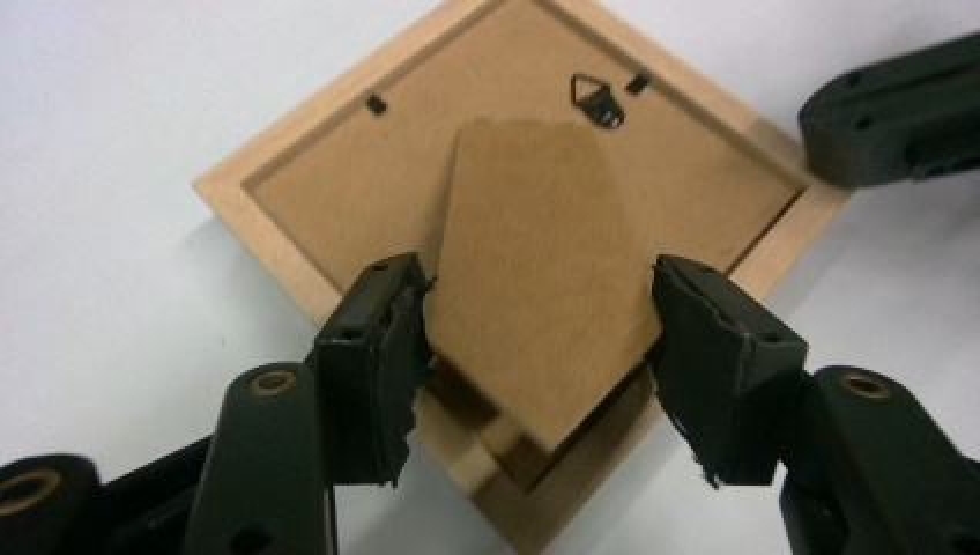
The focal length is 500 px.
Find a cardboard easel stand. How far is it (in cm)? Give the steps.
Pixel: (537, 287)
Edges: (439, 266), (653, 307)
Size in the image = √((653 - 439)² + (307 - 266)²) = 218 px
True size ≈ 4.0 cm
Distance from the camera = focal length × true size / size in the image = 500 × 4.0 / 218 = 9.2 cm
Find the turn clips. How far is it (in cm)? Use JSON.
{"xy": [377, 102], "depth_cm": 13.9}
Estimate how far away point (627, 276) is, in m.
0.093
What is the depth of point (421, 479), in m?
0.131
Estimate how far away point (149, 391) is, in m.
0.140
